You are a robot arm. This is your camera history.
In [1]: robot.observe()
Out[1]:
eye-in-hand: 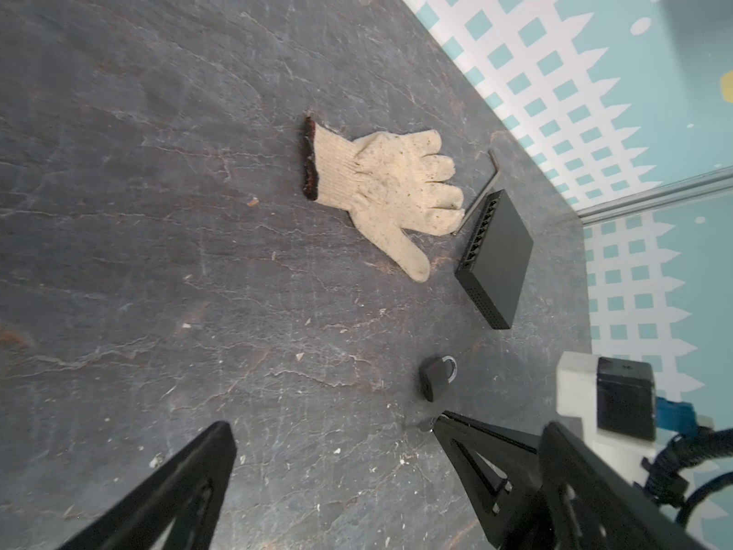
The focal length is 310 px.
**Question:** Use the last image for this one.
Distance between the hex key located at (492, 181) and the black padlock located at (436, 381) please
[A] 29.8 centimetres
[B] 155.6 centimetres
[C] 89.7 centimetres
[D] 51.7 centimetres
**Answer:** [A] 29.8 centimetres

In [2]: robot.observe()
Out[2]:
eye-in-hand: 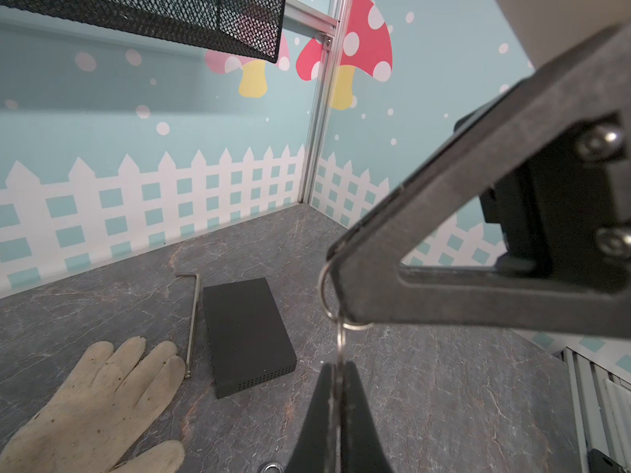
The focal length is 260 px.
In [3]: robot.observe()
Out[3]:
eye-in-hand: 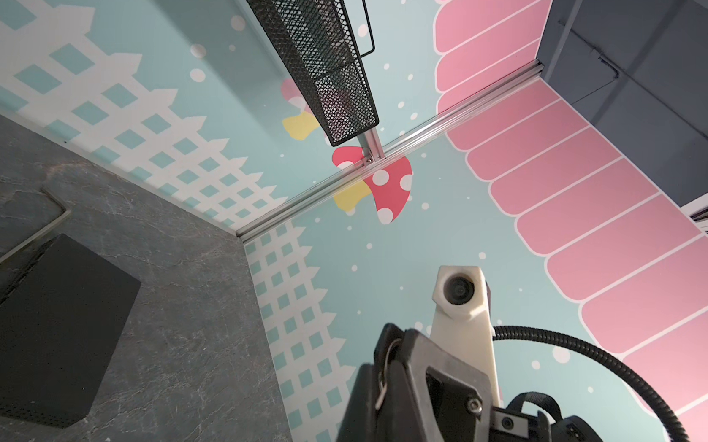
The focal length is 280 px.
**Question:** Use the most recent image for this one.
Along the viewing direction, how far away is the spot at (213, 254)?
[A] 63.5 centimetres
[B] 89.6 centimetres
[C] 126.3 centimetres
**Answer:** [A] 63.5 centimetres

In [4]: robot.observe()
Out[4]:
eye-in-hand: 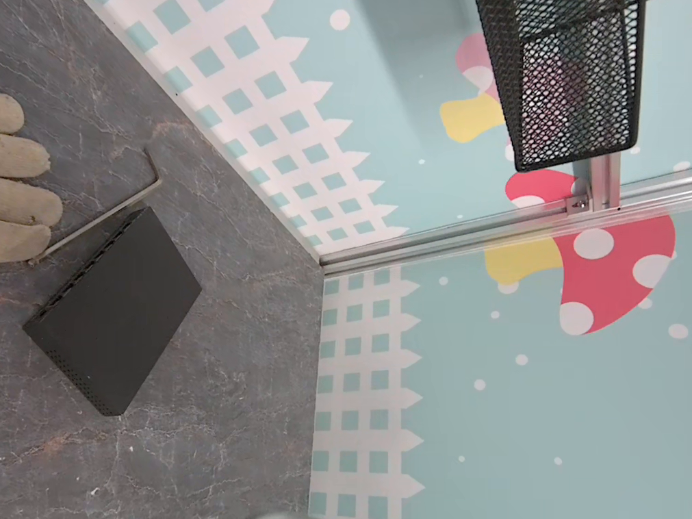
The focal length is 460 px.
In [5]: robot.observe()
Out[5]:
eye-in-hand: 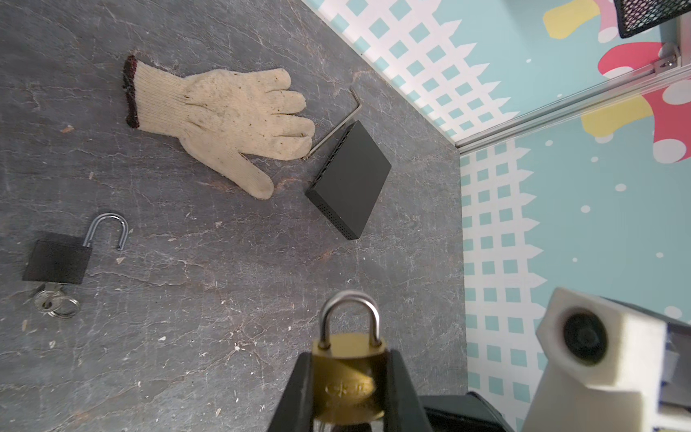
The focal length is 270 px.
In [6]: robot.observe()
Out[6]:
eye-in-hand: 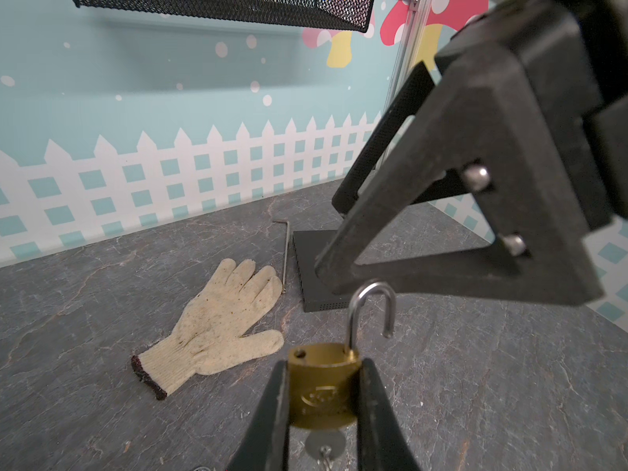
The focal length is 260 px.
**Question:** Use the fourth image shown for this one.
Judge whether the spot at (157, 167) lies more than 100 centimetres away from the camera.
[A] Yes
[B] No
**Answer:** [B] No

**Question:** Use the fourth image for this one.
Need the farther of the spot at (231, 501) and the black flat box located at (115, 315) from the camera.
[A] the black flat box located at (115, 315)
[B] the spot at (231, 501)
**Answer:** [B] the spot at (231, 501)

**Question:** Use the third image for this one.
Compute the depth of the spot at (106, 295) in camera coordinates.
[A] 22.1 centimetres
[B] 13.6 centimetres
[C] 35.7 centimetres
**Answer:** [C] 35.7 centimetres

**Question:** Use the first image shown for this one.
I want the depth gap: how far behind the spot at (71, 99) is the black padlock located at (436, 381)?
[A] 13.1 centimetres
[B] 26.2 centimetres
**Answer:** [A] 13.1 centimetres

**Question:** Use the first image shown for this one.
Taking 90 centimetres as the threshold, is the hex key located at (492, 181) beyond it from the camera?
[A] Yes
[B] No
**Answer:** [B] No

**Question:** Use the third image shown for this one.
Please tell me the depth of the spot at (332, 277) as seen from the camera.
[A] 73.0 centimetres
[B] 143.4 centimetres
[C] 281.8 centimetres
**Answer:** [A] 73.0 centimetres

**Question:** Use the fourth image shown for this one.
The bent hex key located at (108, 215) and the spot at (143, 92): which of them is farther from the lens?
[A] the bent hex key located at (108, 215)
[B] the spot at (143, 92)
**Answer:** [B] the spot at (143, 92)

